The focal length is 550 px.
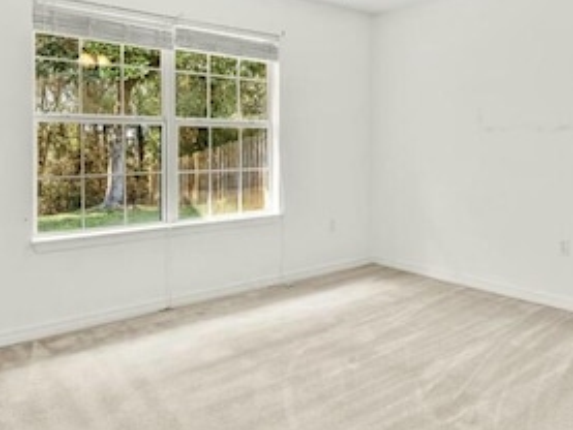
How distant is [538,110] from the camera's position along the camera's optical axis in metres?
4.05

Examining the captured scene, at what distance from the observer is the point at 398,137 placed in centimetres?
520

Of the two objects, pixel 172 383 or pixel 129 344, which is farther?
pixel 129 344

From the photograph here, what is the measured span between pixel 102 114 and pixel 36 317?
1.37m

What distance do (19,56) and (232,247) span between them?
80.9 inches

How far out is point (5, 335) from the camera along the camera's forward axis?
11.6ft

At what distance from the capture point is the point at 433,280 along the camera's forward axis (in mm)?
4908

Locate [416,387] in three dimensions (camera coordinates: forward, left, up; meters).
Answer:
(2.85, -0.66, -0.84)

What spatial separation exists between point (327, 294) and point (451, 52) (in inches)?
91.4

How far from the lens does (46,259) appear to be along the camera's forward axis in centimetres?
367

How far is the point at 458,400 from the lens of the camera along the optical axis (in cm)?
271

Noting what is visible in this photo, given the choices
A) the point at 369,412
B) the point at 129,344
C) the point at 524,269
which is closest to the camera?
the point at 369,412

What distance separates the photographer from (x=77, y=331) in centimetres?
379

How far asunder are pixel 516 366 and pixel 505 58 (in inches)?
95.8

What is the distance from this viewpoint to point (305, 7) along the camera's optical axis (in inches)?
189

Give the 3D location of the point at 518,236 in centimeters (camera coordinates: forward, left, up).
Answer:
(429, -183, -15)

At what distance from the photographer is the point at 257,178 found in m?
4.78

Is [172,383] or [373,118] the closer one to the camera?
[172,383]

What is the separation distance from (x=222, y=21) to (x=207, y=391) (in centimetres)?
278

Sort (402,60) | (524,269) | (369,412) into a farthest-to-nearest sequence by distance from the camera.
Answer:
(402,60)
(524,269)
(369,412)

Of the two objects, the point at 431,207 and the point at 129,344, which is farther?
the point at 431,207

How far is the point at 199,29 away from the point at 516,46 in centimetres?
249

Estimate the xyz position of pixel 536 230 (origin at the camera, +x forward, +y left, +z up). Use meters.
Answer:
(4.17, -1.93, -0.10)
